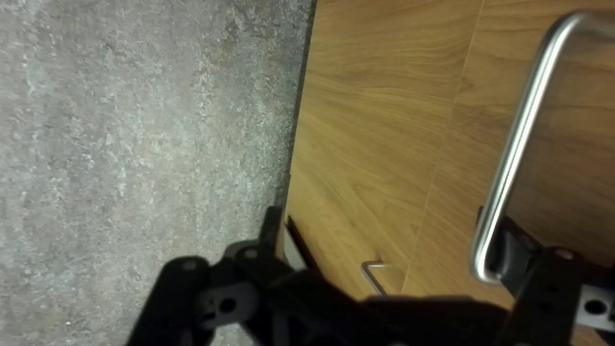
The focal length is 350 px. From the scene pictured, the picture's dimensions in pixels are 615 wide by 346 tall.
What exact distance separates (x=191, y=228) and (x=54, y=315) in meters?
0.394

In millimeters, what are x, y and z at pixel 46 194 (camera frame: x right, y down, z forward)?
(-583, 48, 785)

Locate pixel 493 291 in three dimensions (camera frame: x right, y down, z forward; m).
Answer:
(0.146, 0.093, 0.279)

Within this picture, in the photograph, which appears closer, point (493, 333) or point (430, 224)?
point (493, 333)

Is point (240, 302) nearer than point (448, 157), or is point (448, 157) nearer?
point (240, 302)

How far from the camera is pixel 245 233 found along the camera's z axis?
1.003 m

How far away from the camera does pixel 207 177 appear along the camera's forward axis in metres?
0.900

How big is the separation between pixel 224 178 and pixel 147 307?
2.776ft

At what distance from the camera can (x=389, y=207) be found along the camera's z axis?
0.438 meters

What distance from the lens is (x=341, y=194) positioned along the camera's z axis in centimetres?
58.2

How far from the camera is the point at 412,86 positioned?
0.405m

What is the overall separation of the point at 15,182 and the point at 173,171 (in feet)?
1.042

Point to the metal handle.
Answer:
[519,134]

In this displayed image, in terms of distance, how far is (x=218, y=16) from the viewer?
775 mm

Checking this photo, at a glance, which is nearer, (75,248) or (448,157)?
(448,157)

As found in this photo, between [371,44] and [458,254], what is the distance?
324 millimetres

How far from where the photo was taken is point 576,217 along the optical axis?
21.0 centimetres

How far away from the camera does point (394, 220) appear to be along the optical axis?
425 millimetres
